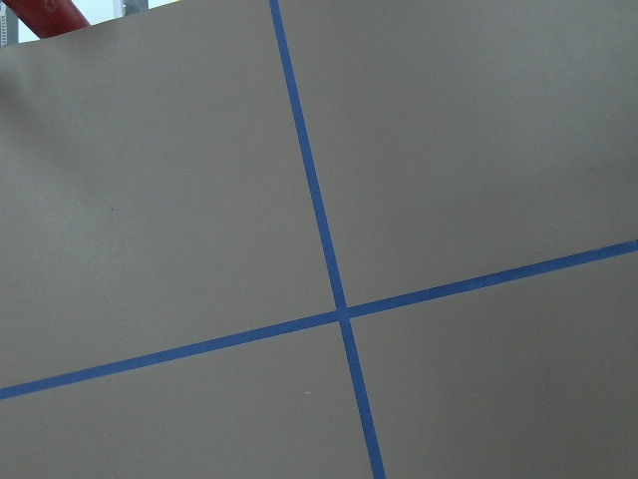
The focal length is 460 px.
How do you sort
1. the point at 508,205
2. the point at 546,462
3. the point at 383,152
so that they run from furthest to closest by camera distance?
the point at 383,152 > the point at 508,205 > the point at 546,462

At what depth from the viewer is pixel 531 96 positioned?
1.507 feet

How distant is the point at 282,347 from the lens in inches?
16.60

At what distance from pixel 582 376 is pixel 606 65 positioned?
11.98 inches

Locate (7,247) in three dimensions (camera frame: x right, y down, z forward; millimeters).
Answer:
(-325, 6, 482)

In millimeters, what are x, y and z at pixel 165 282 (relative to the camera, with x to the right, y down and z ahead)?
(-149, 40, 452)

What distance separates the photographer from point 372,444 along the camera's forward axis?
0.392 m

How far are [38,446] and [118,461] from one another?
8.1 cm

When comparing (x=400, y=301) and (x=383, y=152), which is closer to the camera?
(x=400, y=301)

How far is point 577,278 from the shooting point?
408 mm

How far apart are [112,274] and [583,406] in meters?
0.443

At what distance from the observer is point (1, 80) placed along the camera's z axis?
540 mm

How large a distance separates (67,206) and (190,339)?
20.1 cm

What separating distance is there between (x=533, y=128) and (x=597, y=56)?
10.4cm

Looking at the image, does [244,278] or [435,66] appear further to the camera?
[435,66]

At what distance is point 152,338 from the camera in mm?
438

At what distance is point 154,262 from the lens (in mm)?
458

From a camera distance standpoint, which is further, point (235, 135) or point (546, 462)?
point (235, 135)

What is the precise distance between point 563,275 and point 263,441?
30.1 centimetres

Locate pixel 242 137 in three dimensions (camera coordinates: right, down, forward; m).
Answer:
(-0.080, -0.110, 0.484)

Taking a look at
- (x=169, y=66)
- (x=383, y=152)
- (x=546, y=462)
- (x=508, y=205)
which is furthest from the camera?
(x=169, y=66)

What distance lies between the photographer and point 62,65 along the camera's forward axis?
536mm

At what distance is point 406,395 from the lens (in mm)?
399
